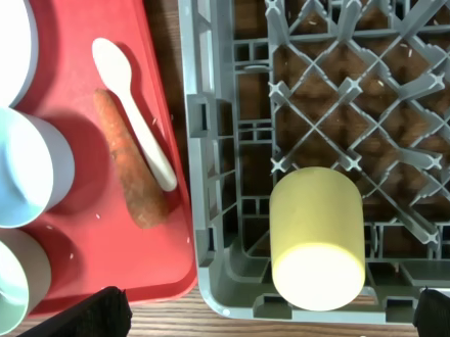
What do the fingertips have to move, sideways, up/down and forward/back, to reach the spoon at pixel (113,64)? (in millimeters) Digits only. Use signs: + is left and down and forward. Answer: [153, -43, 263]
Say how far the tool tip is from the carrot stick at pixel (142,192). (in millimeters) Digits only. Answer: 245
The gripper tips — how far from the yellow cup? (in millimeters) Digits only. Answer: 114
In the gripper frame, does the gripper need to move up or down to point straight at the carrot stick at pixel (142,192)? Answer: down
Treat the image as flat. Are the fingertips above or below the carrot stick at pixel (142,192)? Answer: below
